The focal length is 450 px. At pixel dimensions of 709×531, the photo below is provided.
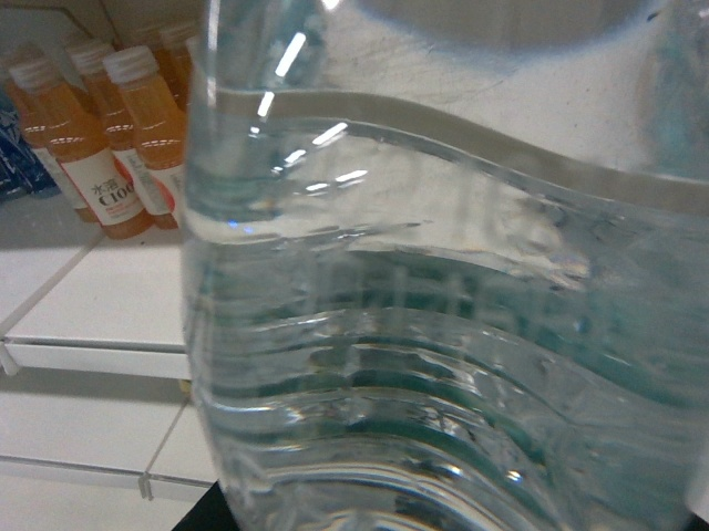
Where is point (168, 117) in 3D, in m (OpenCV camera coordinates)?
(-0.174, -0.142, 0.390)

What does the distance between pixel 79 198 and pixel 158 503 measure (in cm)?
42.6

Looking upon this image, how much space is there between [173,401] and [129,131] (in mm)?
441

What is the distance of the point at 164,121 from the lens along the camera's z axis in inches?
15.36

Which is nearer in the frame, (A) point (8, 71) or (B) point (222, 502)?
(B) point (222, 502)

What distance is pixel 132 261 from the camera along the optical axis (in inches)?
19.39

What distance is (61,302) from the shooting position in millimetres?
461

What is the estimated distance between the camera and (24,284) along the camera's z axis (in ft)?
1.59

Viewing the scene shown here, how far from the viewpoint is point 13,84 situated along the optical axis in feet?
1.52

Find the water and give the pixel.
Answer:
(443, 331)

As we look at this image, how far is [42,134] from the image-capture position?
19.21 inches

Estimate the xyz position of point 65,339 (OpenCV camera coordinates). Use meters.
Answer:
(-0.285, 0.059, 0.418)

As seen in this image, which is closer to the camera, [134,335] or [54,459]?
[134,335]

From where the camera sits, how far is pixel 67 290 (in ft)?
1.56

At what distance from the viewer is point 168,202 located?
43.1 centimetres

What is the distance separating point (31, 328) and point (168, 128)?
0.814 ft

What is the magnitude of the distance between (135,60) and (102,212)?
206mm
